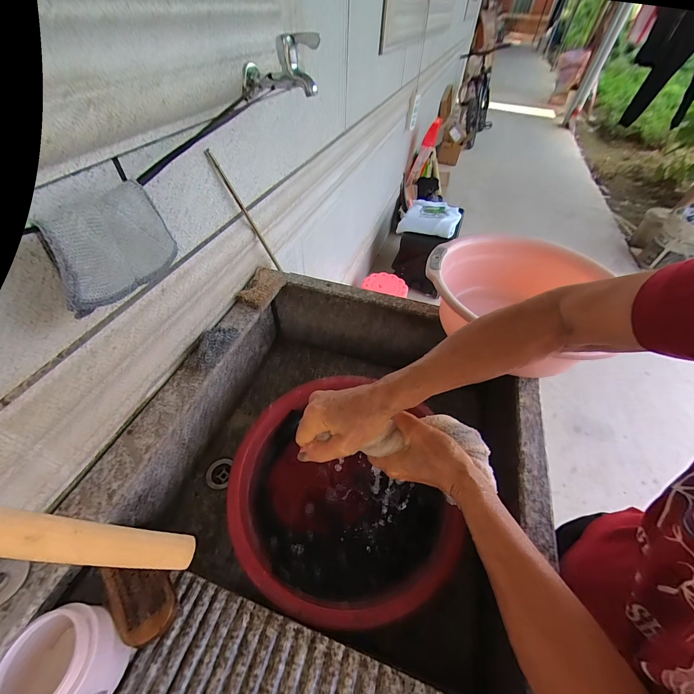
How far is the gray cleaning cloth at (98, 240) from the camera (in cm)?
30.7
